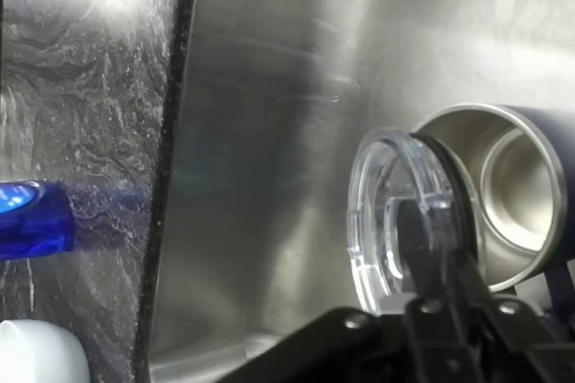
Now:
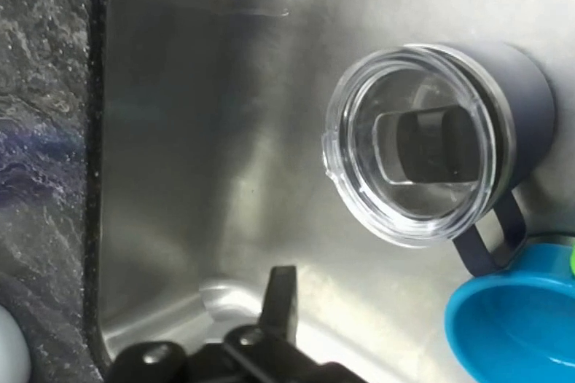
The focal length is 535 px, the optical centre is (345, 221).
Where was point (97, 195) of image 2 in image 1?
[158, 242]
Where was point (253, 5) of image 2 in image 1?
[308, 92]
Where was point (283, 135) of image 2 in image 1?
[328, 205]
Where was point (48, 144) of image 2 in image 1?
[126, 196]
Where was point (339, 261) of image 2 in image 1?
hidden
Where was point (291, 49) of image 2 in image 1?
[338, 130]
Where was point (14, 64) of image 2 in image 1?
[111, 132]
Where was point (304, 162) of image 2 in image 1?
[343, 229]
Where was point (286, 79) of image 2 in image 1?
[332, 155]
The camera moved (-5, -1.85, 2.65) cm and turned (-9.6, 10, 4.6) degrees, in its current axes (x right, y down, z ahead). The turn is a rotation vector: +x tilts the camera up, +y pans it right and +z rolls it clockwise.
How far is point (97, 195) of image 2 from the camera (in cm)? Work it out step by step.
In image 1: (158, 242)
Lens distortion: small
With the camera's turn undone = (158, 242) rotated by (9.6, -10, -4.6) degrees = (43, 170)
Parallax in x = 43 - 97 = -54 px
Pixels from centre = 43 - 345 = -302 px
Depth = (focal length * move right - pixels from centre * move ahead) / parallax = (535 * (-5) - (-302) * 2.65) / (-54) = (-2675 - (-800.3)) / (-54) = -1874.7 / (-54) = 34.7 cm
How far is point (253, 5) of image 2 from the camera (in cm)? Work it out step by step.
In image 1: (308, 92)
Lens distortion: small
With the camera's turn undone = (308, 92) rotated by (9.6, -10, -4.6) degrees = (192, -6)
Parallax in x = 192 - 253 = -61 px
Pixels from centre = 192 - 345 = -153 px
Depth = (focal length * move right - pixels from centre * move ahead) / parallax = (535 * (-5) - (-153) * 2.65) / (-61) = (-2675 - (-405.45)) / (-61) = -2269.55 / (-61) = 37.2 cm
